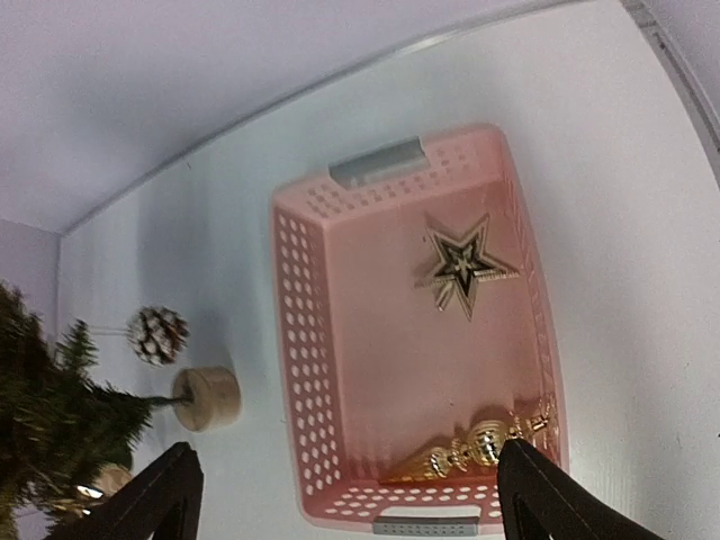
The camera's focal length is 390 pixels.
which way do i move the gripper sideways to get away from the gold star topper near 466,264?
left
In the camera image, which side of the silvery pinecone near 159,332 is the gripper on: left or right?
right
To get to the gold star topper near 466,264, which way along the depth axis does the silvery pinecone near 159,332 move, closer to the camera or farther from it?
farther
